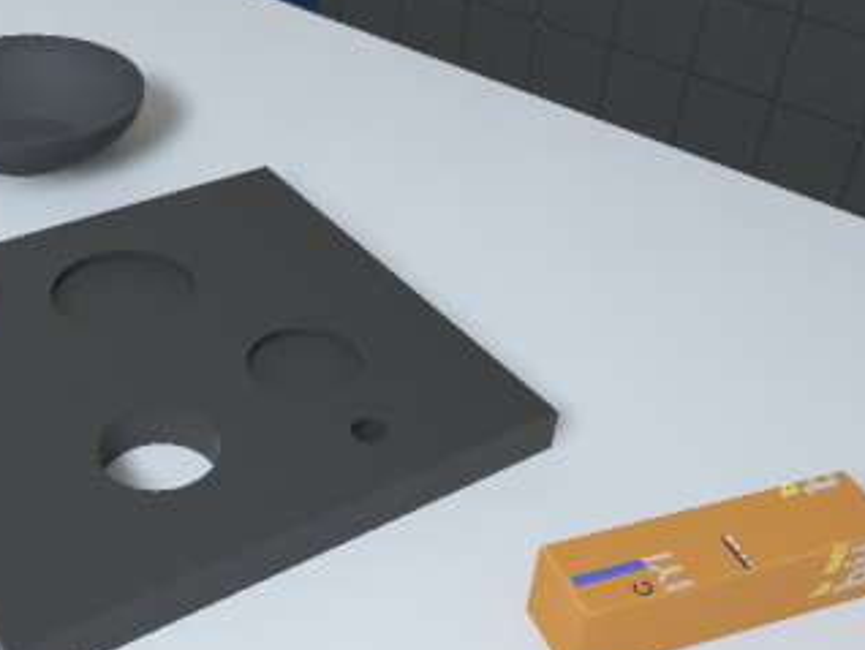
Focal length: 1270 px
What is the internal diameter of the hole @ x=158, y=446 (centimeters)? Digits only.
3.5
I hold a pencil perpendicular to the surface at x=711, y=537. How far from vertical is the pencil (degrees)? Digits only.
0
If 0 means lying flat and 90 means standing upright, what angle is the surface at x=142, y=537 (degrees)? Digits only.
0
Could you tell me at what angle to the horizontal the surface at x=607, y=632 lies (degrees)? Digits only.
90
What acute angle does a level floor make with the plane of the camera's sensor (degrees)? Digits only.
53
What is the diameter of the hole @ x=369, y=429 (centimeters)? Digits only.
1.1
